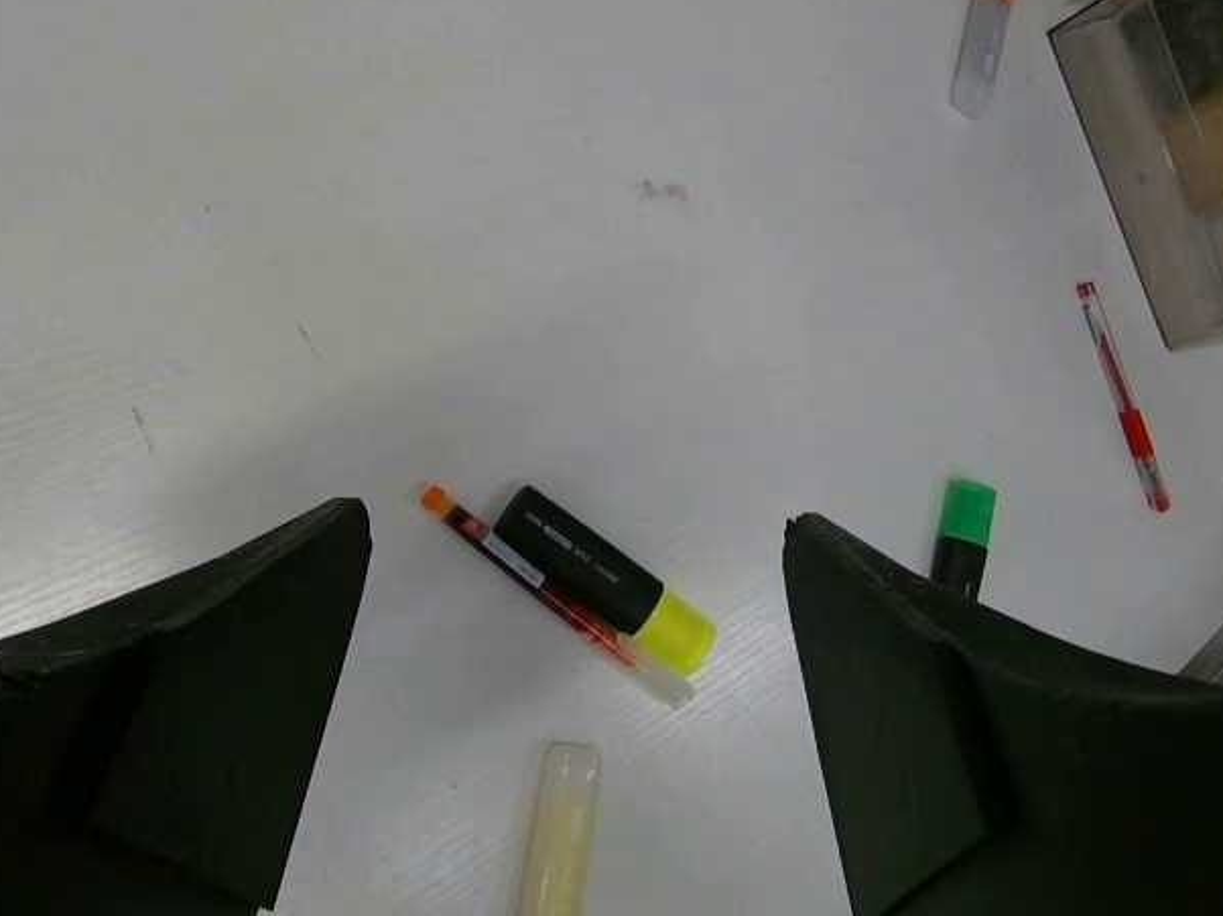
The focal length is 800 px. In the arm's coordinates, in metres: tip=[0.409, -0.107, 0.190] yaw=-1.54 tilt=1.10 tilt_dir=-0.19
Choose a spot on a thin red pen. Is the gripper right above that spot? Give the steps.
Thin red pen: at (486, 537)
Going straight down, the gripper lands at: (407, 548)
Error right in the image ≈ 0.029 m
Error up in the image ≈ 0.004 m
Image right, in the arm's axes = (cos(yaw), sin(yaw)) = (cos(-1.54), sin(-1.54)) = (0.031, -1.000)
Image up, in the arm's axes = (-sin(yaw), cos(yaw)) = (1.000, 0.031)
Move = error right * image right + error up * image up = 0.029 * (0.031, -1.000) + 0.004 * (1.000, 0.031) = (0.005, -0.029) m
Goal = tip + move = (0.409, -0.107) + (0.005, -0.029) = (0.414, -0.136) m
Length of the move = sqrt(0.005^2 + (-0.029)^2) = 0.029 m
Lined up (within 0.02 m)? 0.029 >= 0.02, so no
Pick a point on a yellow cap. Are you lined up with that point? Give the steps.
Yellow cap: at (677, 632)
Going straight down, the gripper lands at: (407, 548)
Error right in the image ≈ 0.111 m
Error up in the image ≈ -0.033 m
Image right, in the arm's axes = (cos(yaw), sin(yaw)) = (cos(-1.54), sin(-1.54)) = (0.031, -1.000)
Image up, in the arm's axes = (-sin(yaw), cos(yaw)) = (1.000, 0.031)
Move = error right * image right + error up * image up = 0.111 * (0.031, -1.000) + (-0.033) * (1.000, 0.031) = (-0.030, -0.112) m
Goal = tip + move = (0.409, -0.107) + (-0.030, -0.112) = (0.379, -0.219) m
Length of the move = sqrt((-0.030)^2 + (-0.112)^2) = 0.116 m
Lined up (within 0.02 m)? 0.116 >= 0.02, so no
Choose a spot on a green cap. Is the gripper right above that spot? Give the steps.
Green cap: at (963, 522)
Going straight down, the gripper lands at: (407, 548)
Error right in the image ≈ 0.280 m
Error up in the image ≈ 0.018 m
Image right, in the arm's axes = (cos(yaw), sin(yaw)) = (cos(-1.54), sin(-1.54)) = (0.031, -1.000)
Image up, in the arm's axes = (-sin(yaw), cos(yaw)) = (1.000, 0.031)
Move = error right * image right + error up * image up = 0.280 * (0.031, -1.000) + 0.018 * (1.000, 0.031) = (0.027, -0.279) m
Goal = tip + move = (0.409, -0.107) + (0.027, -0.279) = (0.436, -0.386) m
Length of the move = sqrt(0.027^2 + (-0.279)^2) = 0.280 m
Lined up (within 0.02 m)? 0.280 >= 0.02, so no
